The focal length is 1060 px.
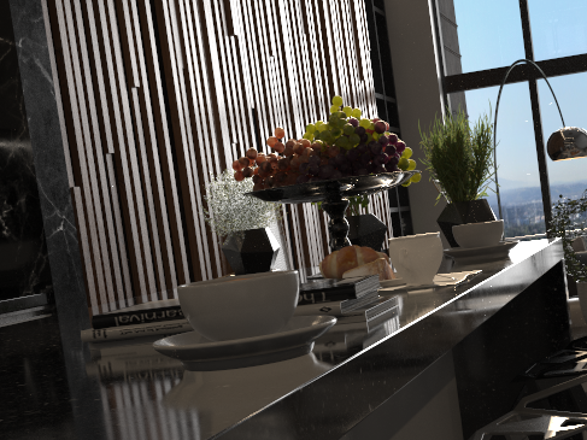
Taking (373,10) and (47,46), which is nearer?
(47,46)

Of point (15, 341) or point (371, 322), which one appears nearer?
point (371, 322)

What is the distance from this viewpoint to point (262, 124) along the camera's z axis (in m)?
6.15

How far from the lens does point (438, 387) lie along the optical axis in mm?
2386

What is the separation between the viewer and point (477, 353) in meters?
2.56

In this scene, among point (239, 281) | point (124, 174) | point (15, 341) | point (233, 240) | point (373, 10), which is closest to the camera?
point (239, 281)

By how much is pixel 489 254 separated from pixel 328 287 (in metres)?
0.94

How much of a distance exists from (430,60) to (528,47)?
3.02 ft

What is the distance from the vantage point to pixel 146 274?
4589 millimetres

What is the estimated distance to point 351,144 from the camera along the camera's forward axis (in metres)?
2.14

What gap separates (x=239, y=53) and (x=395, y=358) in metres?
5.15

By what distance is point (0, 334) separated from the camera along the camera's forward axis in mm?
1690

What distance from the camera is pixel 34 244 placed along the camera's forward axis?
12.2 feet

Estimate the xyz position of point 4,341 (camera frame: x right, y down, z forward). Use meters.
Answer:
(-0.40, 0.17, 1.51)

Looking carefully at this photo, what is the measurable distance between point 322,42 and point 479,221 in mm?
5324

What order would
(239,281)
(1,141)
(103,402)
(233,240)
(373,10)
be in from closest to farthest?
1. (103,402)
2. (239,281)
3. (233,240)
4. (1,141)
5. (373,10)

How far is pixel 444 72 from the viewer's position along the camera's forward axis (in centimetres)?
1014

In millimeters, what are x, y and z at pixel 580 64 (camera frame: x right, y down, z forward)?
(2658, -1441, 9704)

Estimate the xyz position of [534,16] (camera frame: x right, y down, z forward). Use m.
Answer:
(2.27, -1.92, 9.94)

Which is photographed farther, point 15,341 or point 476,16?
point 476,16

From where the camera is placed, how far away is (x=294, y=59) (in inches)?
270

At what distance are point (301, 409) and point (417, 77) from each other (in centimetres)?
956

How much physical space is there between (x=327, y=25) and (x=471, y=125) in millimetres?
3023
